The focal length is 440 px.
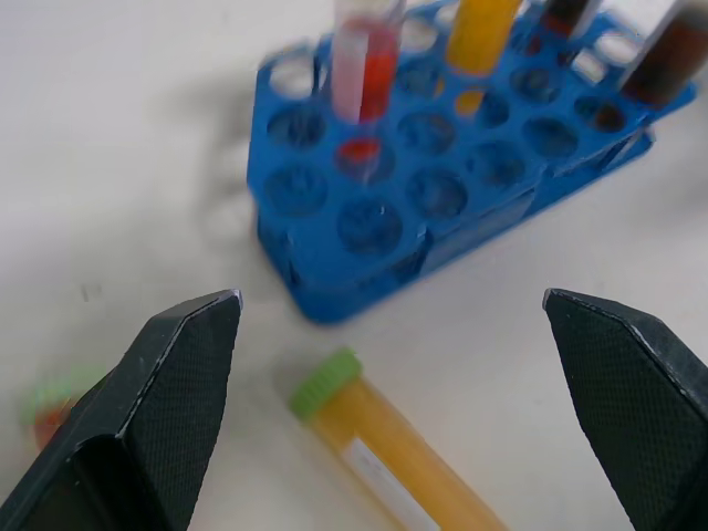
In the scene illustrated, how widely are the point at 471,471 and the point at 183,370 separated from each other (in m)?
0.149

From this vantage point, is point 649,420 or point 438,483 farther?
point 438,483

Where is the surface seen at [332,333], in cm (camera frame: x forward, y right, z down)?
(20.2, -0.9, 3.1)

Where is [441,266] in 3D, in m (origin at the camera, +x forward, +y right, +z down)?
(0.219, 0.045, 0.000)

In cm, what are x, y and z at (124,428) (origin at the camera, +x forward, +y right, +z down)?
(5.6, -2.9, 2.1)

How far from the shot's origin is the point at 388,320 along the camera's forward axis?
207 mm

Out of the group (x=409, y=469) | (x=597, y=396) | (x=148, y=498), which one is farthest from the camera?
(x=409, y=469)

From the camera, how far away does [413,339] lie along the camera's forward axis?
0.669 feet

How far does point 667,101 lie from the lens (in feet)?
0.721

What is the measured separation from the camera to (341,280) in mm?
171

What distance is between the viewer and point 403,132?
21.1 cm

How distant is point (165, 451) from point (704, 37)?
254mm

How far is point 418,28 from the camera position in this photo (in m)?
0.245

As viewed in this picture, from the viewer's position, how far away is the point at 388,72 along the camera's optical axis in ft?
0.623

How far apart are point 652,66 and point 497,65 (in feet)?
0.238

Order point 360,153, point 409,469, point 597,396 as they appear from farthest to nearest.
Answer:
point 360,153 → point 409,469 → point 597,396

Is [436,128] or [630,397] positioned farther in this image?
[436,128]

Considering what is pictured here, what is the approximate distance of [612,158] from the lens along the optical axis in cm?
24.3

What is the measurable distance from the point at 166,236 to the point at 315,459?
0.128 meters

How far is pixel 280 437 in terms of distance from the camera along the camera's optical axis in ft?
0.590

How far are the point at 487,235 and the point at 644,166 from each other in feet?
0.416

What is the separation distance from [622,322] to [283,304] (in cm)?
15.3
